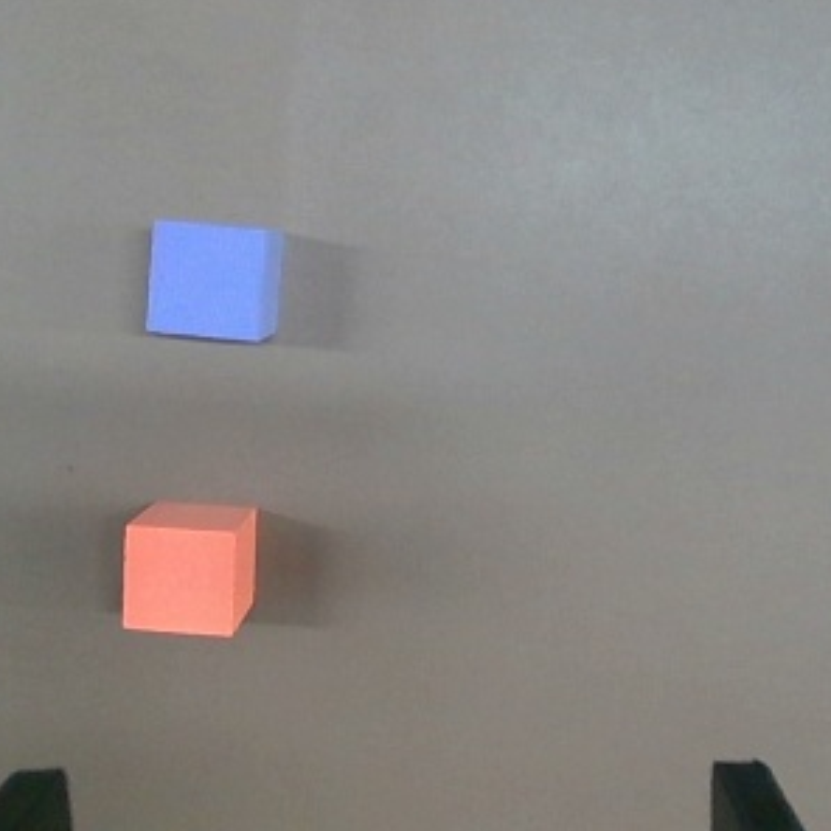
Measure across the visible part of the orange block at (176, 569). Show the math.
True size ≈ 7.5 cm
Endpoints: (122, 569), (256, 569)
Size in pixels = 256 - 122 = 134 px
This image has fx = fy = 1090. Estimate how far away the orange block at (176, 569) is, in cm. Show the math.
Depth = focal length · true size / size in pixels = 1090 · 7.5 / 134 = 61.0 cm
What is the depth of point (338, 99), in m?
0.622
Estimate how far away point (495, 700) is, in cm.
66.9
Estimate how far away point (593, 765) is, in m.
0.674
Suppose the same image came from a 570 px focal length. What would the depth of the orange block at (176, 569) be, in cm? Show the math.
Depth = focal length · true size / size in pixels = 570 · 7.5 / 134 = 31.9 cm
